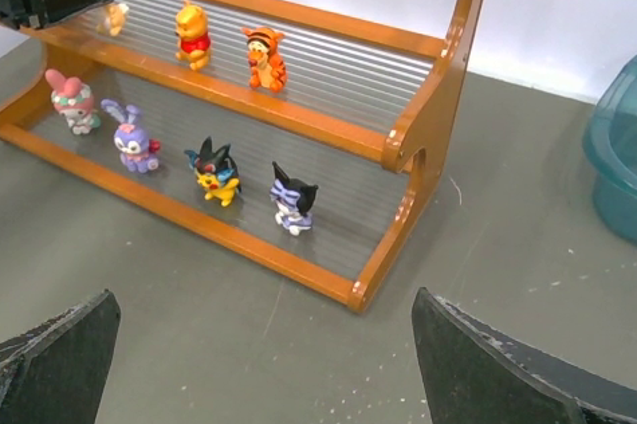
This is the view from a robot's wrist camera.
Camera view: the purple bunny left or right of the gripper? left
Robot, is the tiger located at 267,65 under 200 mm from your finger tips? no
